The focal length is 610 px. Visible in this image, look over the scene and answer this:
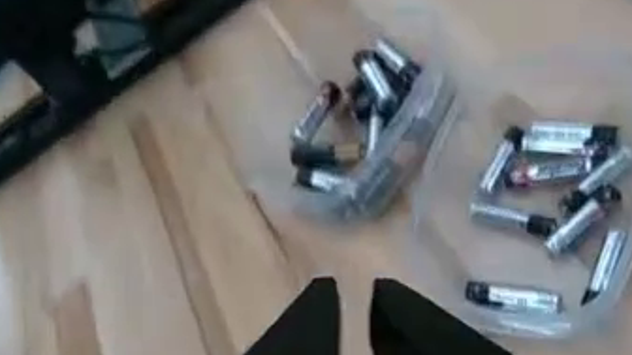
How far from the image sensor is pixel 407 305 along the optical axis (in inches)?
3.63

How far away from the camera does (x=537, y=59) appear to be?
1.251ft

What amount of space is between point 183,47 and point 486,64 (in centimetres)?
31.0

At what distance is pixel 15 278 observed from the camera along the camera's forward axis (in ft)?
1.61

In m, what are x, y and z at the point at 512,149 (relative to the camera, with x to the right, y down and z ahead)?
(0.108, -0.015, 0.340)

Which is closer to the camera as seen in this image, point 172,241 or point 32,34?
point 172,241

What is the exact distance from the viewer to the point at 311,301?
0.09 metres

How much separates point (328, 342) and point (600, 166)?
0.27 meters

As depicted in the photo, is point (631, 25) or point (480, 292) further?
point (631, 25)

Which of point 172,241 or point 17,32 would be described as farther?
point 17,32

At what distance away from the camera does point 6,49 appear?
1.715 feet

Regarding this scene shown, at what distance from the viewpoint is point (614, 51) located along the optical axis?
359 millimetres

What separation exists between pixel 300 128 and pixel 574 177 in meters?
0.18

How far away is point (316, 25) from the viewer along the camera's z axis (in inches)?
20.15

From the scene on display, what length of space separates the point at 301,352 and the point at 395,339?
0.070ft

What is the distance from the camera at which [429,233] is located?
339 mm

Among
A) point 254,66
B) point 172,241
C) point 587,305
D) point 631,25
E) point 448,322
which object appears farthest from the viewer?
point 254,66

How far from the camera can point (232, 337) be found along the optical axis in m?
0.36

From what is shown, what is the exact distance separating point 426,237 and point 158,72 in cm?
35.1

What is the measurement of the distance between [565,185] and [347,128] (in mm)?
152

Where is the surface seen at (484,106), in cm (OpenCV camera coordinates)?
(10.2, -4.3, 37.6)

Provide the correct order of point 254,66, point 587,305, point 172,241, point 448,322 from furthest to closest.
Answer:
point 254,66, point 172,241, point 587,305, point 448,322

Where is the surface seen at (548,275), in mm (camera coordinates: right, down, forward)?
(111, 47, 294)
